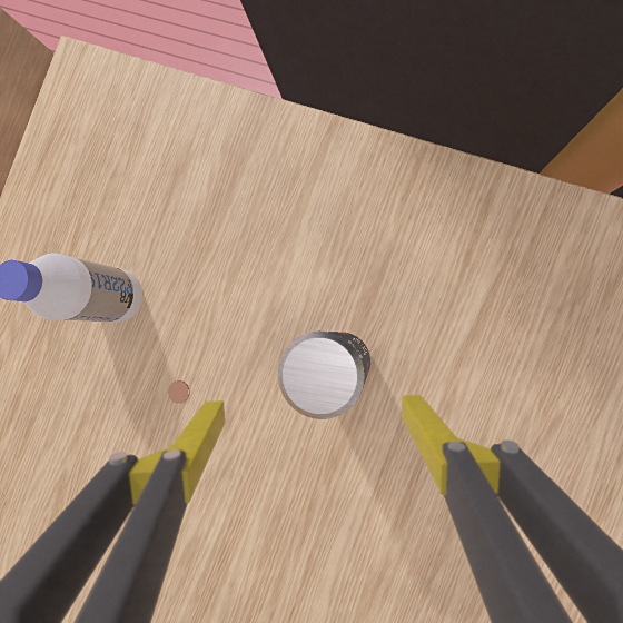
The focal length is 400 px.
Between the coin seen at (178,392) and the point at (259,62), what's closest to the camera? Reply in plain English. Looks like the coin seen at (178,392).
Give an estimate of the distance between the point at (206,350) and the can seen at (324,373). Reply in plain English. Straight line: 19.1 cm.
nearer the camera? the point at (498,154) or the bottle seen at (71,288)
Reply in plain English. The bottle seen at (71,288), I think.
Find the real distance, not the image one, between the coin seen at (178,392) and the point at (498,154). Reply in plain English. Just about 87.0 cm.
